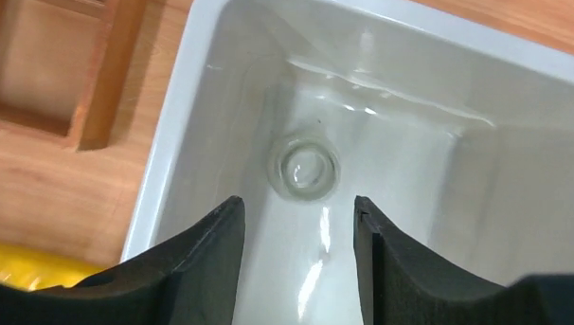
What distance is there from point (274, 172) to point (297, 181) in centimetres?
1.9

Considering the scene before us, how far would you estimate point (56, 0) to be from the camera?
269 millimetres

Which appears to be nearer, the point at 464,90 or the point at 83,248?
the point at 464,90

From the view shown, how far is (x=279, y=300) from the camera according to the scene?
312mm

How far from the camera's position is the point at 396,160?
1.003ft

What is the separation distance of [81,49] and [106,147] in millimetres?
70

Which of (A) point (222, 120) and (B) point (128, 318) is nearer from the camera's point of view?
(B) point (128, 318)

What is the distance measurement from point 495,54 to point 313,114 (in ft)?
0.497

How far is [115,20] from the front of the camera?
9.91 inches

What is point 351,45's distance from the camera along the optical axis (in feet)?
0.647

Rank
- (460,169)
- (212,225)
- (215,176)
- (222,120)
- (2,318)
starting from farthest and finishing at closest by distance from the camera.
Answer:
(460,169), (215,176), (222,120), (212,225), (2,318)

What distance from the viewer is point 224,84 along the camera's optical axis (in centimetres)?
19.4

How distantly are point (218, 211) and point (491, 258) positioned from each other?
202 millimetres

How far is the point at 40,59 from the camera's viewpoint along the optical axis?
11.47 inches

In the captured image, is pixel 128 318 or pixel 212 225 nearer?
pixel 128 318

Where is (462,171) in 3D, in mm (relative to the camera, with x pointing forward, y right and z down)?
(295, 131, 6)

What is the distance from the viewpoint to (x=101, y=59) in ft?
0.826

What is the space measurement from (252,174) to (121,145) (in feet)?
0.316

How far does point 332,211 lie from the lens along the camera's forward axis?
30.9 centimetres

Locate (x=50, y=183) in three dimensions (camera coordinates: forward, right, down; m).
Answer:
(0.301, -0.168, 0.015)

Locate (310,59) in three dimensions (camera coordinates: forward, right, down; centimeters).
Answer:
(24.1, 1.4, -6.2)

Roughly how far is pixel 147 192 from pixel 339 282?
19.8 cm

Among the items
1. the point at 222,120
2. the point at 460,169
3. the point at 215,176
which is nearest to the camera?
the point at 222,120
